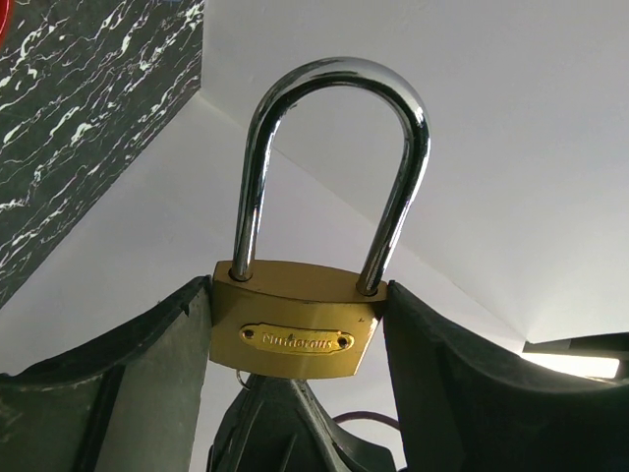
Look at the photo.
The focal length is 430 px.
Question: Find the depth of the brass padlock located at x=296, y=328. Measure in m.
Answer: 0.136m

Question: Out of the spot at pixel x=376, y=112 and the steel shackle located at x=327, y=79, which one is the farther away?
Answer: the spot at pixel x=376, y=112

Question: Report the depth value at the spot at pixel x=52, y=219. Measure in m.
Answer: 0.684m

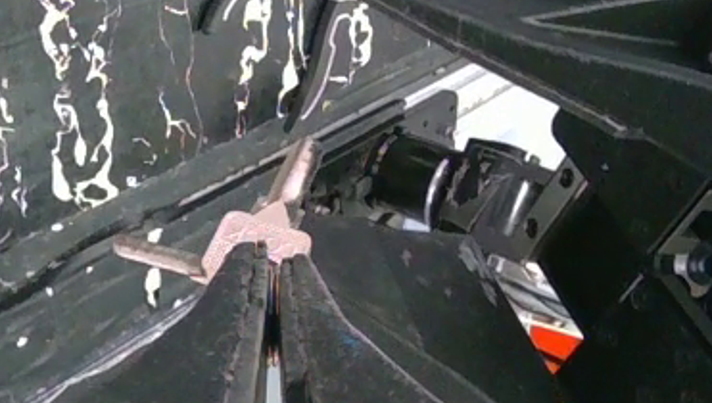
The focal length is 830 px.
Question: Find the depth of the spot at pixel x=156, y=29. Measure in m.
Answer: 0.439m

Question: Out of the spot at pixel x=375, y=75 and the spot at pixel x=50, y=131, which one is the farther away?
Answer: the spot at pixel x=375, y=75

Question: Report the depth value at the spot at pixel x=75, y=150. Measure in m.
Answer: 0.422m

